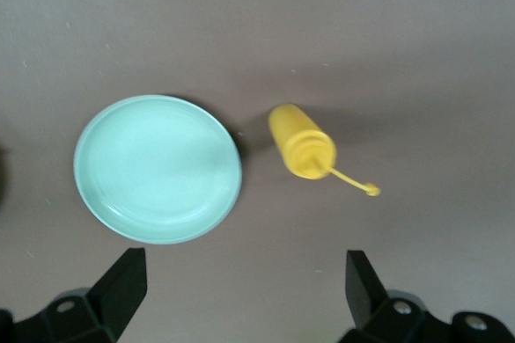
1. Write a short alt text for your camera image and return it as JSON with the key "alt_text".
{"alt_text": "A mint green plate and a yellow squeeze bottle on a grey surface, with two black gripper fingers at the bottom."}
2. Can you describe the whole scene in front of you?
I'm looking down at a grey surface with a round, empty mint green plate on the left and a yellow squeeze bottle to its right. The bottle has a thin nozzle with a small attached cap at its end. My two black gripper fingers reach in from the bottom corners.
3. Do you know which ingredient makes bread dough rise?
Yeast
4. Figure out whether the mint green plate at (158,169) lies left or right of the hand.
left
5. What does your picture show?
It shows a round mint green plate beside a yellow squeeze bottle on a plain grey surface, with my black gripper fingers in view.
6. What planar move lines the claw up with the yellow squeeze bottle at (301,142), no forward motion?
4 centimetres to the right and 3 centimetres up
